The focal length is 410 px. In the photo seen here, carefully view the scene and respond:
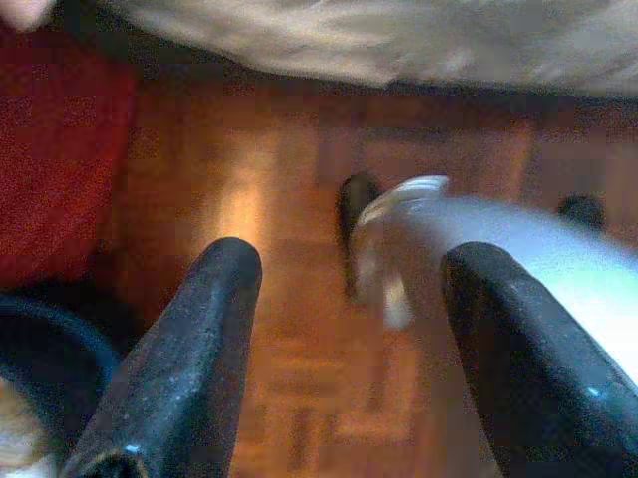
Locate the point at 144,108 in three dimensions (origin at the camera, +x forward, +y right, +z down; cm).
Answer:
(60.8, -26.8, -20.1)

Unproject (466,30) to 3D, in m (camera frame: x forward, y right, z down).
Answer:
(0.284, 0.105, -0.150)

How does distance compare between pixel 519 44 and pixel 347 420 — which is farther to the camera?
pixel 347 420

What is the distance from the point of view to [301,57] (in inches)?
13.29

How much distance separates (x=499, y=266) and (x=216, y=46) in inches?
12.23

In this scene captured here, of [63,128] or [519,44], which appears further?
[63,128]

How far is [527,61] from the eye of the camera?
0.319m

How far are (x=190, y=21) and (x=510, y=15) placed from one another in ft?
0.730

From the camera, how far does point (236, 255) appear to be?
0.089 meters

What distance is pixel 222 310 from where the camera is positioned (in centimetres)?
6.9

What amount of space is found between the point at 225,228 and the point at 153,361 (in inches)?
23.46

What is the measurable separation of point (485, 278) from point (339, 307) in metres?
0.580

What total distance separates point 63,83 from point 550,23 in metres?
0.491

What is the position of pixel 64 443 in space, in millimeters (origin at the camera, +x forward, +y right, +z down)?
(396, -254, 203)

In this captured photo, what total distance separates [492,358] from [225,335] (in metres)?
0.050

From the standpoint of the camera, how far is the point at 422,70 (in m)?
0.352

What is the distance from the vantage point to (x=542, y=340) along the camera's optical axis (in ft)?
0.207

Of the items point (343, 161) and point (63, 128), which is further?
point (343, 161)

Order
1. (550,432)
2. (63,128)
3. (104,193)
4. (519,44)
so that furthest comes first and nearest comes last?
1. (104,193)
2. (63,128)
3. (519,44)
4. (550,432)

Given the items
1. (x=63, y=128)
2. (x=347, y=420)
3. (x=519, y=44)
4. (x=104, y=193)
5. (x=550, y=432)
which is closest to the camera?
(x=550, y=432)

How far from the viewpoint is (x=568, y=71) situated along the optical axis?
1.080 ft

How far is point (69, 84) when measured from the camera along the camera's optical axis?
1.526 ft

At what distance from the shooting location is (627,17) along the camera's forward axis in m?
0.258
